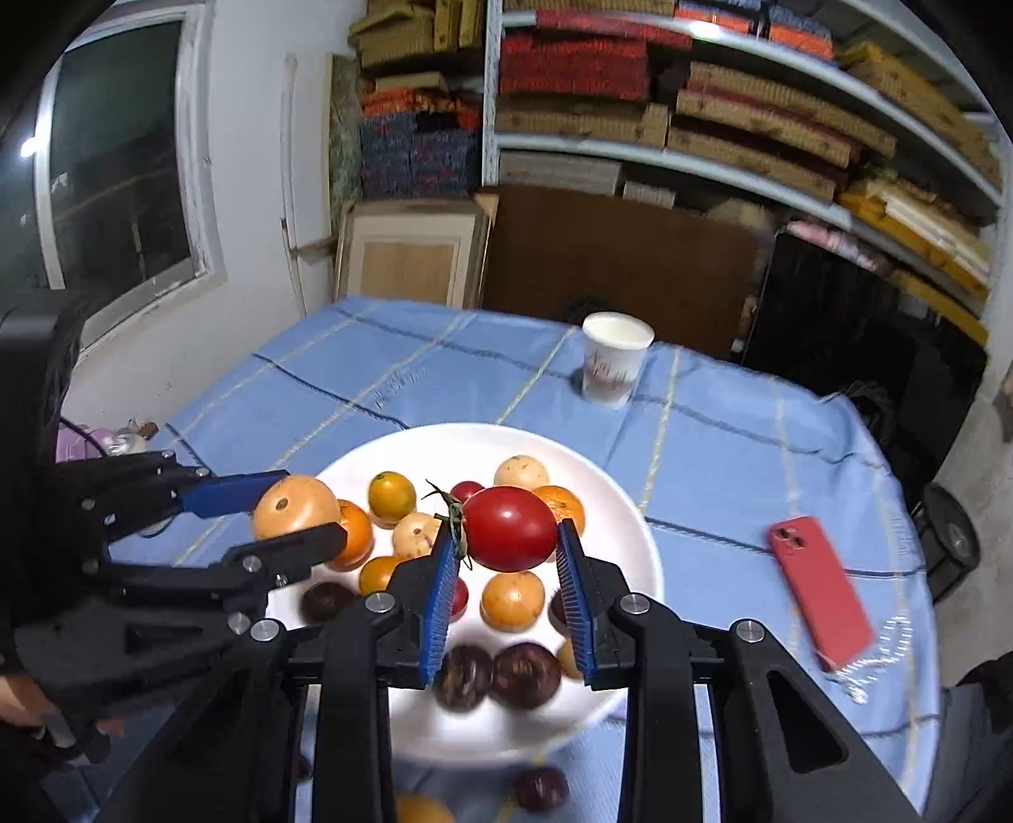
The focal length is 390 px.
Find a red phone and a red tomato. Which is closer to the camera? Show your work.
Red phone: pixel (820, 589), depth ≈ 22.6 cm
Red tomato: pixel (511, 528), depth ≈ 11.0 cm
Comparison: 11.0 < 22.6
Closer: red tomato
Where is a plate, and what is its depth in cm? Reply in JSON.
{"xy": [607, 494], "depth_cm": 27.9}
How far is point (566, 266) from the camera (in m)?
1.122
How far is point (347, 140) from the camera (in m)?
1.135
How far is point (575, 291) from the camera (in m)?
1.149
